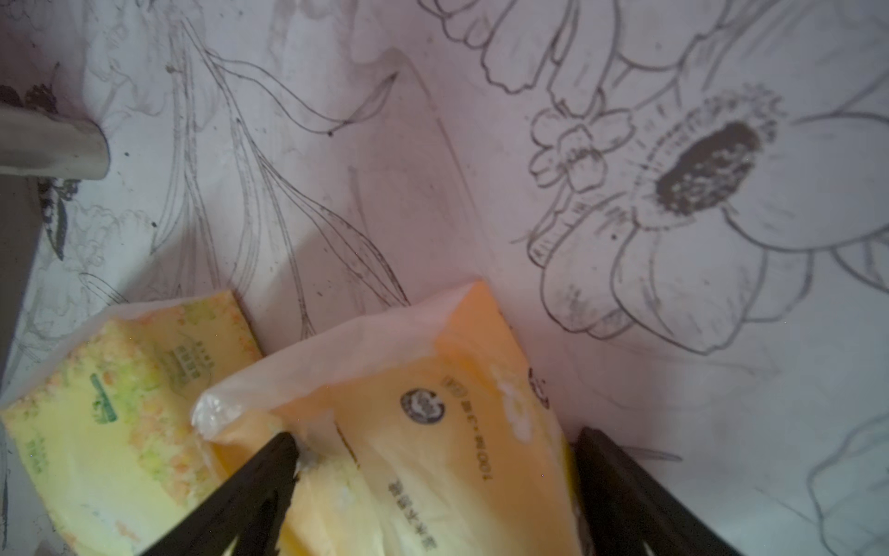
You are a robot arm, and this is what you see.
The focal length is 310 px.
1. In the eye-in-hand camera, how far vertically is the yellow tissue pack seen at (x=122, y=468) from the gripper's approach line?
9 millimeters down
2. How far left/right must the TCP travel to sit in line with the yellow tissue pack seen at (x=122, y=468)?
102 millimeters left
